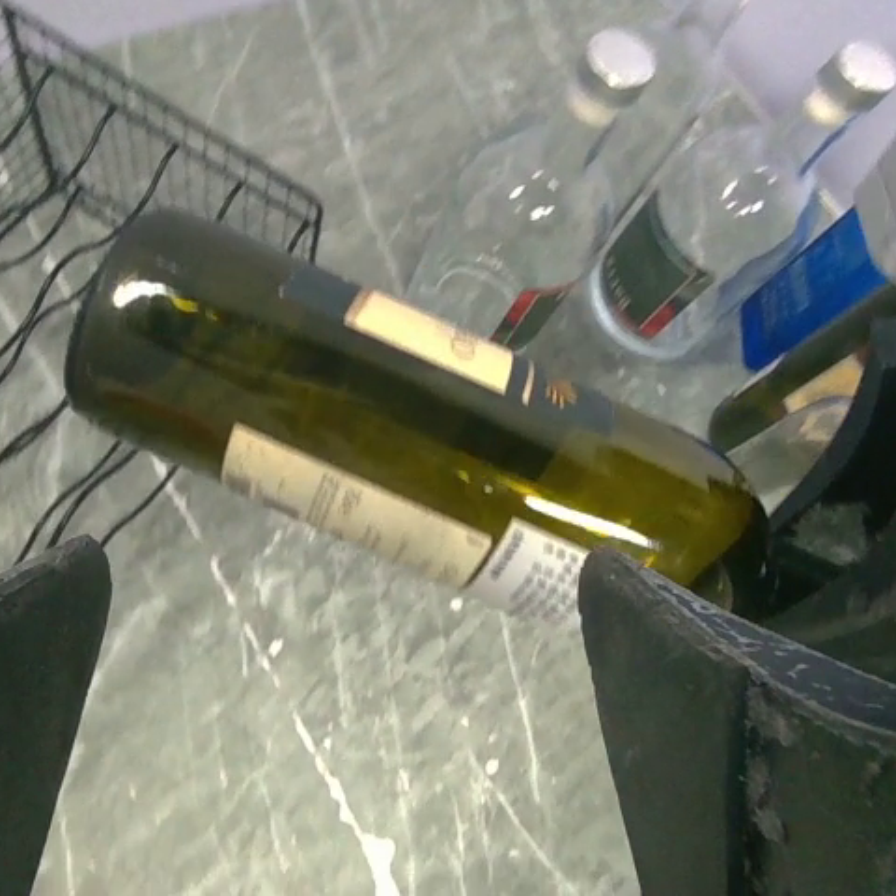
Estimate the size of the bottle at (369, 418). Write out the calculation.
Physical span ≈ 21.0 cm
Opposite edges: (88, 291), (754, 594)
Span in pixels = √((754 - 88)² + (594 - 291)²) = 732 px
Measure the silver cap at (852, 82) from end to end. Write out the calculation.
Physical span ≈ 3.6 cm
Opposite edges: (833, 102), (885, 50)
Span in pixels = √((885 - 833)² + (102 - 50)²) = 74 px
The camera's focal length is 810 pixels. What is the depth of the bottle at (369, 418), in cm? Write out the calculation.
Distance from the camera = focal length × physical span / span in pixels = 810 × 21.0 / 732 = 23.2 cm
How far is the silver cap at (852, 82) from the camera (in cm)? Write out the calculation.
Distance from the camera = focal length × physical span / span in pixels = 810 × 3.6 / 74 = 39.4 cm
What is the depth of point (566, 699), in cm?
48.7
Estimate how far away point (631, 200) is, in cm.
48.2
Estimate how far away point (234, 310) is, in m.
0.215
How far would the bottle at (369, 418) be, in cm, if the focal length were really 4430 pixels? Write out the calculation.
Distance from the camera = focal length × physical span / span in pixels = 4430 × 21.0 / 732 = 127.1 cm
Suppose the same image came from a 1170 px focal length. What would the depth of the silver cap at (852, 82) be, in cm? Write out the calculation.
Distance from the camera = focal length × physical span / span in pixels = 1170 × 3.6 / 74 = 56.9 cm
